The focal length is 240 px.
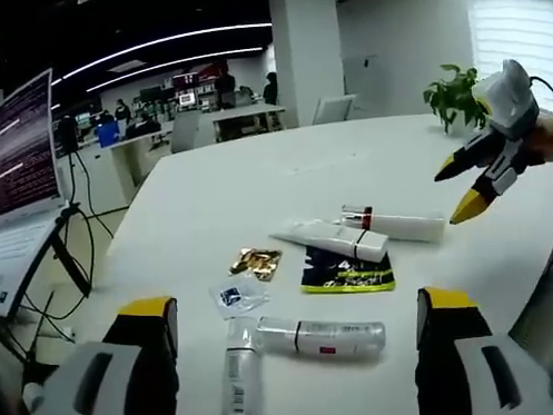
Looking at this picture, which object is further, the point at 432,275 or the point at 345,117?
the point at 345,117

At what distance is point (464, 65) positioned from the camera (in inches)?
59.83

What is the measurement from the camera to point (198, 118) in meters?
1.974

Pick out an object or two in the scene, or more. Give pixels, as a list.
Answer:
- small clear packet [237, 298]
- laptop [13, 159]
- silver tube [239, 386]
- clear bottle [323, 336]

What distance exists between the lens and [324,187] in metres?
0.530

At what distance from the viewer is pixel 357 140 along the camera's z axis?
85.2 centimetres

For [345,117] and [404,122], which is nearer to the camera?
[404,122]

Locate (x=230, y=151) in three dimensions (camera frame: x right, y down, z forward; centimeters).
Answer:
(-18.8, -22.3, 92.8)

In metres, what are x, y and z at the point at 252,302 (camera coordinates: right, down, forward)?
(-0.032, 0.119, 0.279)

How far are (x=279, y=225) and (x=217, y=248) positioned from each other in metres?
0.118

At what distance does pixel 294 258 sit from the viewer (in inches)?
13.44

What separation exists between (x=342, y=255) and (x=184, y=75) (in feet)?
18.306

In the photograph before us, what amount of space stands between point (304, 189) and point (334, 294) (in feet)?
0.995

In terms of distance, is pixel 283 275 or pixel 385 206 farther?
pixel 385 206

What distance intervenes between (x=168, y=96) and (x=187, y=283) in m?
5.818

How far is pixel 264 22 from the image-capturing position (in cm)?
378.1

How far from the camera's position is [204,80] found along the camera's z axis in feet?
14.914

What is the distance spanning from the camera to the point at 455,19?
1310 millimetres
